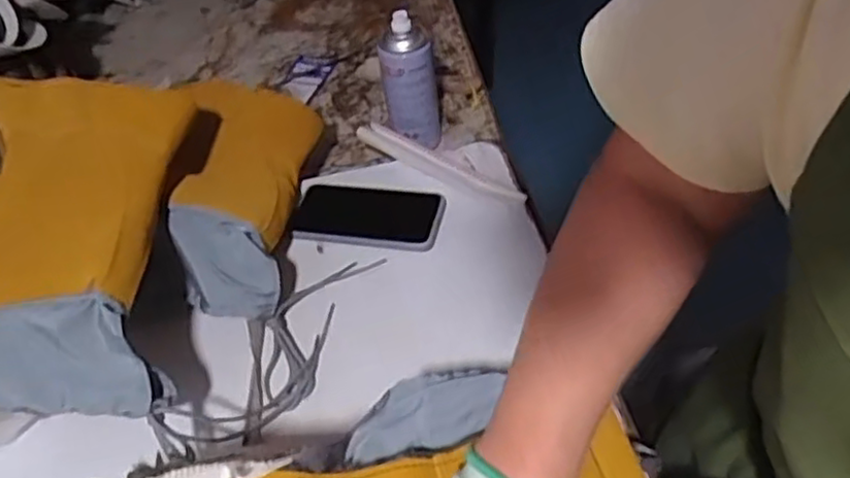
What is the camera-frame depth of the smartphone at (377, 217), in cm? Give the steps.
Edges: (295, 211), (440, 223)
Real size across the view ≈ 15.2 cm
Size in the image = √((440 - 295)² + (223 - 211)²) = 145 px
Focal length ≈ 720 px
Depth = focal length · real size / size in the image = 720 · 15.2 / 145 = 75.5 cm
